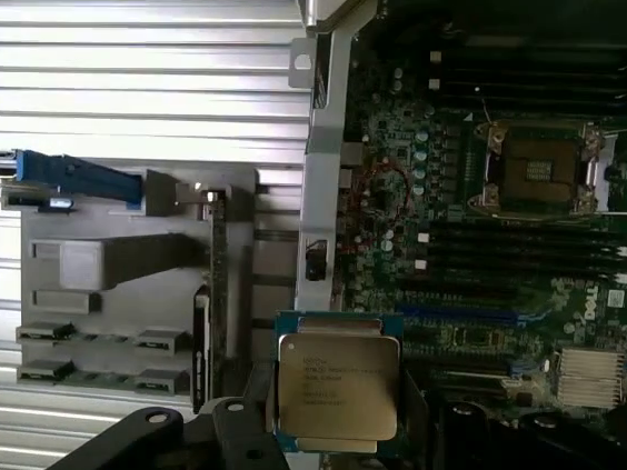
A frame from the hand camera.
Input: please estimate depth for the spot at [111, 179]
Answer in a sentence.
Output: The spot at [111, 179] has a depth from the camera of 307 mm.
Input: What's the length of the vector from the spot at [348, 412] to the cpu at [337, 389]? Answer in a sentence.
Output: The Euclidean distance from the spot at [348, 412] to the cpu at [337, 389] measures 8 mm.
Input: I'm trying to tell which is farther from the camera, the spot at [217, 232] or the cpu at [337, 389]. Answer in a sentence.
Output: Measured from the camera, the farther of the spot at [217, 232] and the cpu at [337, 389] is the spot at [217, 232].
